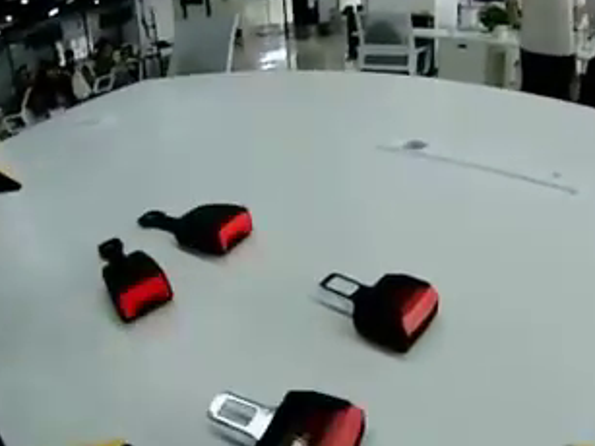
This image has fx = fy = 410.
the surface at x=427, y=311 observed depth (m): 0.26
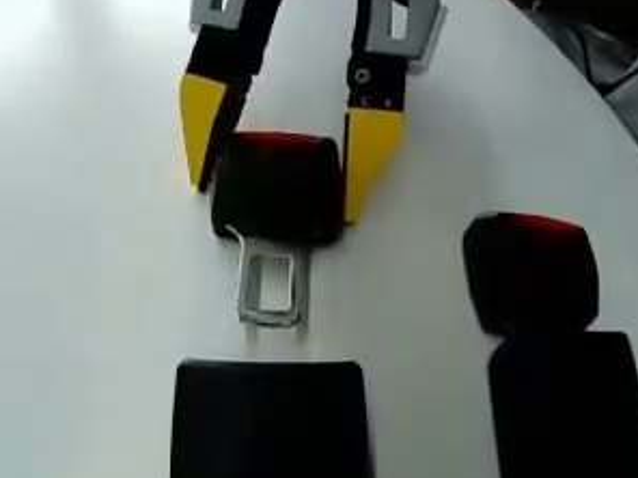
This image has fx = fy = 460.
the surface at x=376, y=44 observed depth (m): 0.17
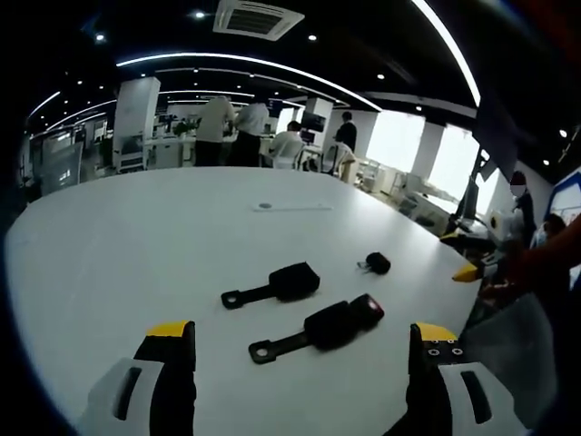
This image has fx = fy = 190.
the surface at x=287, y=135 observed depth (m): 2.36
